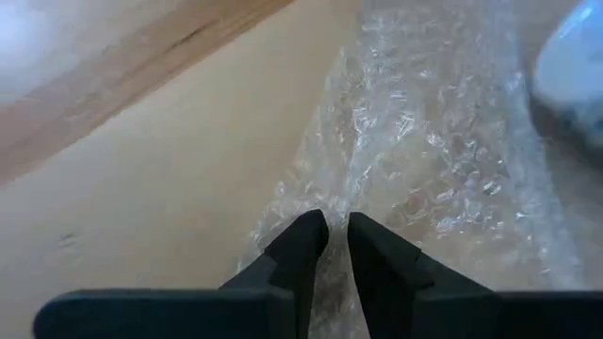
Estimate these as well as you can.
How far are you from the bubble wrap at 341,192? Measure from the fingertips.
1.2 cm
